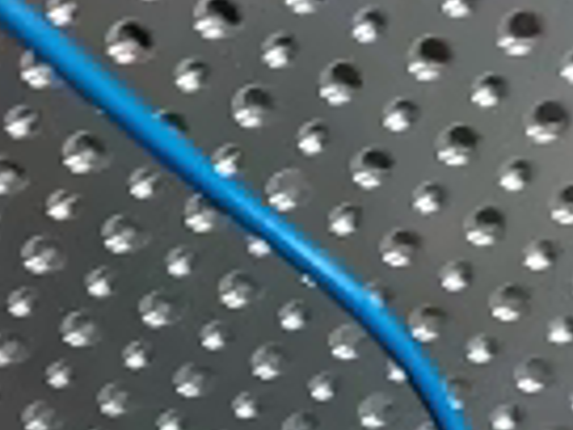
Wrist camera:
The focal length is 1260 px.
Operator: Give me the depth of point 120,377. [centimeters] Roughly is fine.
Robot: That's 32 cm.
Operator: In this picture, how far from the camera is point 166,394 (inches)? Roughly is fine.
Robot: It's 12 in away.
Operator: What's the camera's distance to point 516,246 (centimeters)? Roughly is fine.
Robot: 29 cm, roughly.
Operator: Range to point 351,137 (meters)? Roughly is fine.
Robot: 0.28 m.
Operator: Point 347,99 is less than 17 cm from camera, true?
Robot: no
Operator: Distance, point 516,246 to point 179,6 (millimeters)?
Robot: approx 89 mm
